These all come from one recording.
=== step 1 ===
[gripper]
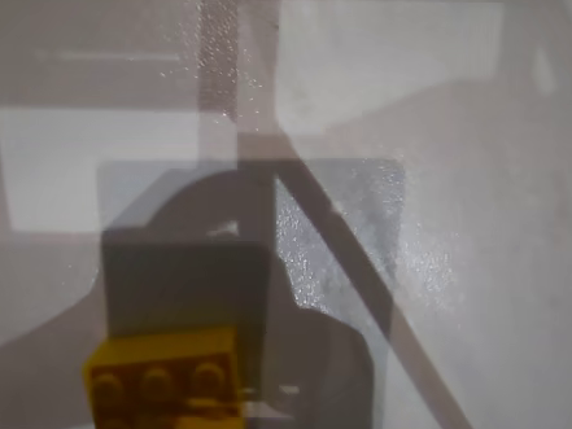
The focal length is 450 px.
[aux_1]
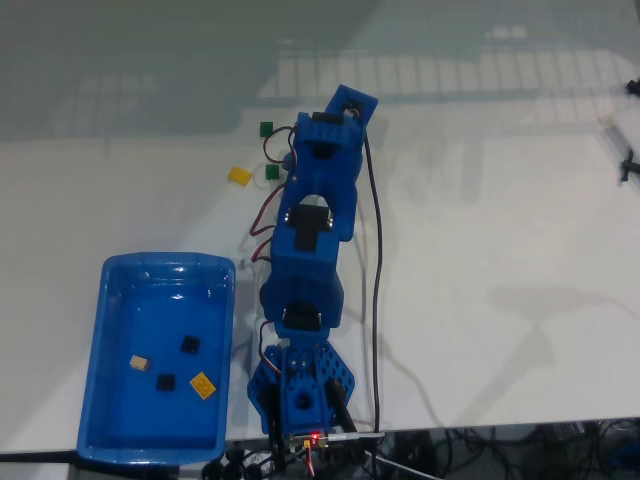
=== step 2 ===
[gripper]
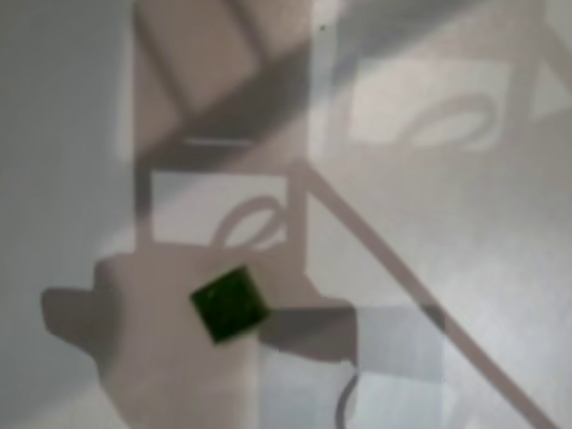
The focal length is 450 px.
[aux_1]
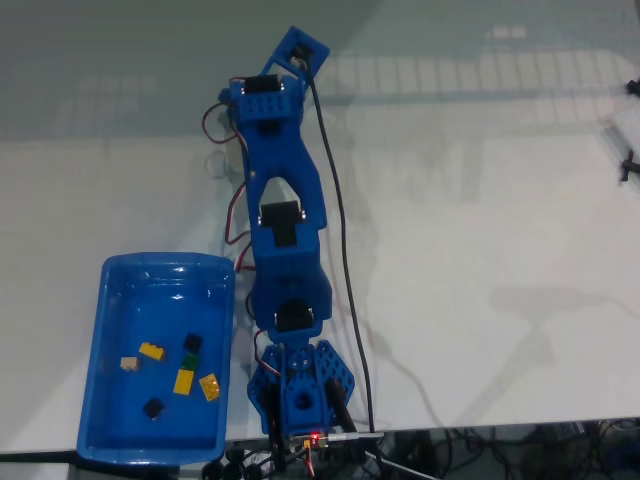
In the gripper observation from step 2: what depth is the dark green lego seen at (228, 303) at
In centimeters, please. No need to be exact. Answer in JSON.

{"result_cm": 13}

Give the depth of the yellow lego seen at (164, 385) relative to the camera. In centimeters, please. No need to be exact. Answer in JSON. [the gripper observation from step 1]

{"result_cm": 8}

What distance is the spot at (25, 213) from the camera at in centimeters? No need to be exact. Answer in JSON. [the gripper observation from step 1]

{"result_cm": 8}

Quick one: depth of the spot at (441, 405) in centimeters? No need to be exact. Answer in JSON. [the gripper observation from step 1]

{"result_cm": 9}

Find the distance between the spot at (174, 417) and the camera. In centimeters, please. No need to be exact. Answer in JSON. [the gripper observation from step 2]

{"result_cm": 14}

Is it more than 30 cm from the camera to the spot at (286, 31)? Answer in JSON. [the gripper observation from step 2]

{"result": false}

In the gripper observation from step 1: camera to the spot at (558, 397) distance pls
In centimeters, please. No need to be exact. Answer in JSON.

{"result_cm": 9}

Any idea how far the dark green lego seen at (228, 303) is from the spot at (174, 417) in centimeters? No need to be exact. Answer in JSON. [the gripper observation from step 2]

{"result_cm": 4}

